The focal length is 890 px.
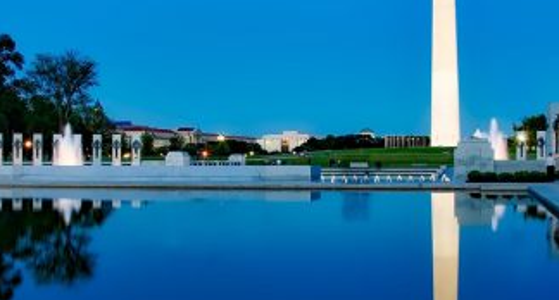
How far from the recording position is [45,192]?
3260cm

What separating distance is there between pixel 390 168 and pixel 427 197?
16176 millimetres

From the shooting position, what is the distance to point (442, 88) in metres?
52.6

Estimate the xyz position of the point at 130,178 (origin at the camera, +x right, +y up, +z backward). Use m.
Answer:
(-6.08, -1.16, -36.55)

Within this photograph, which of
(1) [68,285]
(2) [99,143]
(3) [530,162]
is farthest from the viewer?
(2) [99,143]

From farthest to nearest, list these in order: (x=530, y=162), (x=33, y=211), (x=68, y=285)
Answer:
(x=530, y=162)
(x=33, y=211)
(x=68, y=285)

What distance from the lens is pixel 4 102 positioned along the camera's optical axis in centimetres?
6830

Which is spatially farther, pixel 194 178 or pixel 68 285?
pixel 194 178

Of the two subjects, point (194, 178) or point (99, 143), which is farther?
point (99, 143)

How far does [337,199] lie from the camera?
27490 mm

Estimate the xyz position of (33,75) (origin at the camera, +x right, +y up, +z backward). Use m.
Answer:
(-19.71, 6.03, -71.74)

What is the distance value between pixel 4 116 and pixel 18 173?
92.3ft

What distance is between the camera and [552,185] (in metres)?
30.5

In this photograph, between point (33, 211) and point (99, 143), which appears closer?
point (33, 211)

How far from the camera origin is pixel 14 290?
10.1 meters

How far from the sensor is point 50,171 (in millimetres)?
39011

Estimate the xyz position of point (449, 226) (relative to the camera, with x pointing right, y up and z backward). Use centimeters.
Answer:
(335, -151, -1760)

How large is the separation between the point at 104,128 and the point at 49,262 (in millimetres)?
67608

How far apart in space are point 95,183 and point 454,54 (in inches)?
972

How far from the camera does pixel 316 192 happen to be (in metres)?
31.4

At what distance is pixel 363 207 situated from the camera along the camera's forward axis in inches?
930

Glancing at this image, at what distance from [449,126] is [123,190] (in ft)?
85.4

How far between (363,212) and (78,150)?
28690 mm
